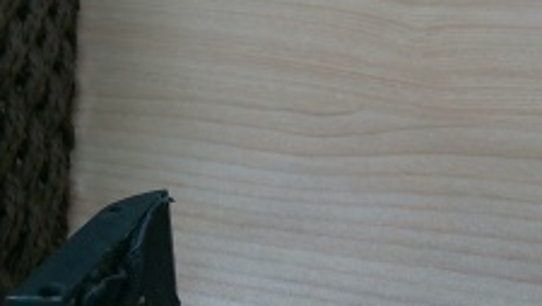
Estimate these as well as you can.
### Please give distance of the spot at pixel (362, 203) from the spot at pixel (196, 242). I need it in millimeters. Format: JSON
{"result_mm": 54}

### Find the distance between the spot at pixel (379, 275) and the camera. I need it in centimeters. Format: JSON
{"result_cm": 14.9}

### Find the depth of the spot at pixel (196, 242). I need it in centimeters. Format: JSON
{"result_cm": 16.8}

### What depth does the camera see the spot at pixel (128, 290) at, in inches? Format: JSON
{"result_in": 3.1}

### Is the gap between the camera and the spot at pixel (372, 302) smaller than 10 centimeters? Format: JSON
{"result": false}

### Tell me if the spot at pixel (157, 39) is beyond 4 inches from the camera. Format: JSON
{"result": true}

